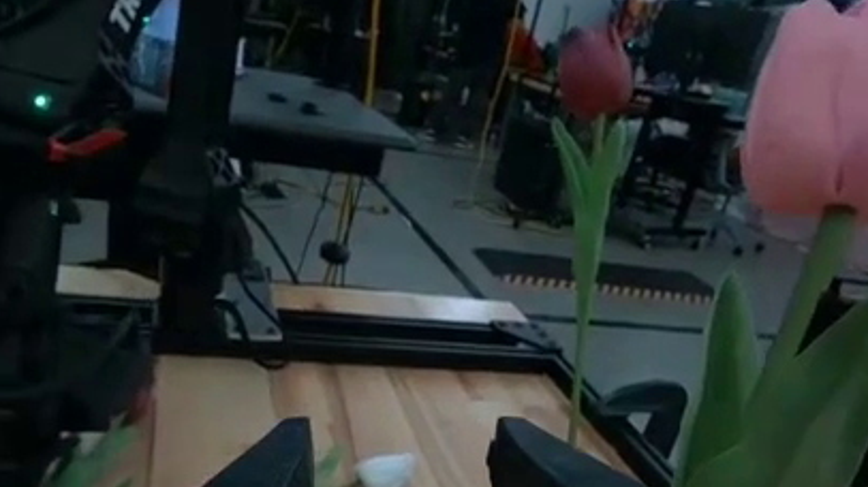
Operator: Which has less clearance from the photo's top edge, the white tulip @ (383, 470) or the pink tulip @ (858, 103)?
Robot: The pink tulip.
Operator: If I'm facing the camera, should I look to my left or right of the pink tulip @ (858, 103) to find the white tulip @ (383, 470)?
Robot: Right.
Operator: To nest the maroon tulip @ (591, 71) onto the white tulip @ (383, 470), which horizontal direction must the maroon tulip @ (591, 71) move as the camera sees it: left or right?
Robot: Left.
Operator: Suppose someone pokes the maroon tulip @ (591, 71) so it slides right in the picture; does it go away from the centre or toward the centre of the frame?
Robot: Away from the centre.
